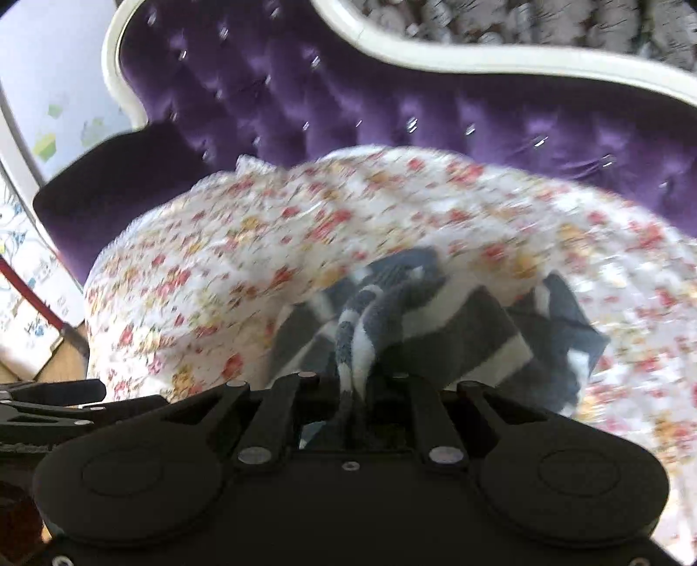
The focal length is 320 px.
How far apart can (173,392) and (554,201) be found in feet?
1.434

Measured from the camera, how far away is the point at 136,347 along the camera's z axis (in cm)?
29.1

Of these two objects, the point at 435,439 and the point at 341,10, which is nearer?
the point at 435,439

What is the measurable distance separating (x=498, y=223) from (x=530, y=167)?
0.125 m

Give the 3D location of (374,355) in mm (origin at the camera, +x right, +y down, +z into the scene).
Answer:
(9, 27, 120)

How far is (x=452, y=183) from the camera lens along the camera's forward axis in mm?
369

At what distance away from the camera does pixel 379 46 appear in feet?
1.286

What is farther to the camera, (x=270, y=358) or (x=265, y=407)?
(x=270, y=358)

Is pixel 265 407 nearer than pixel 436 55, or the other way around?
pixel 265 407

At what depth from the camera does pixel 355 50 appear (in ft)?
1.333

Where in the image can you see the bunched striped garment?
(435, 331)

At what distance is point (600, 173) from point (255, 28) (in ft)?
1.820

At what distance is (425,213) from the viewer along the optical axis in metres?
0.335

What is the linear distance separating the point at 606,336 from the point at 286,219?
0.356 metres

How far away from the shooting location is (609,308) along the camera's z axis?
0.211 metres

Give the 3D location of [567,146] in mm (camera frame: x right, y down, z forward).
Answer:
(260, -165, 304)

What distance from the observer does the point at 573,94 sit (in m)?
0.267

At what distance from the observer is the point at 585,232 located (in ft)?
0.898
